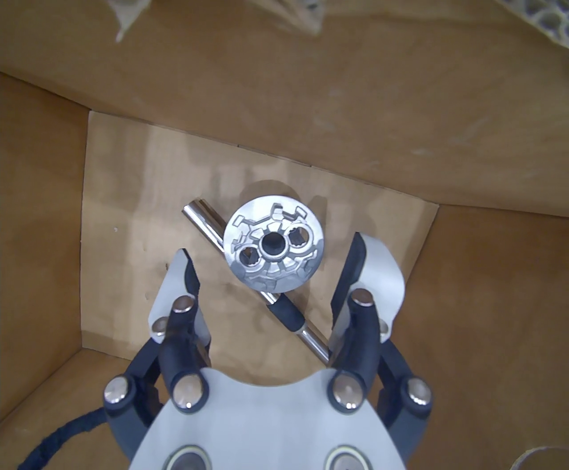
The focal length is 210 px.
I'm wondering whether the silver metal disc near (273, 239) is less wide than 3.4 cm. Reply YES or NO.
NO
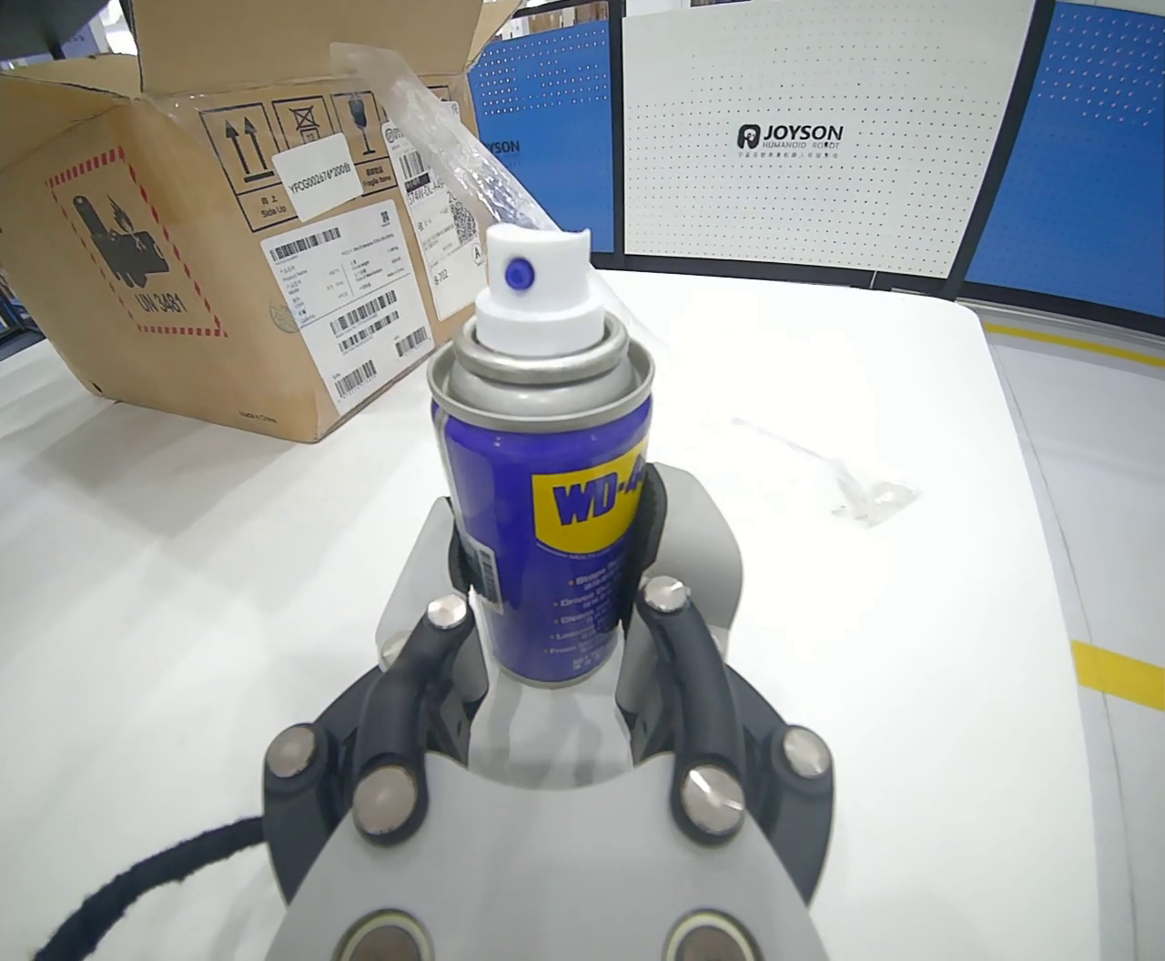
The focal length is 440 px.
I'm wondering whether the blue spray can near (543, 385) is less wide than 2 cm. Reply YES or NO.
NO
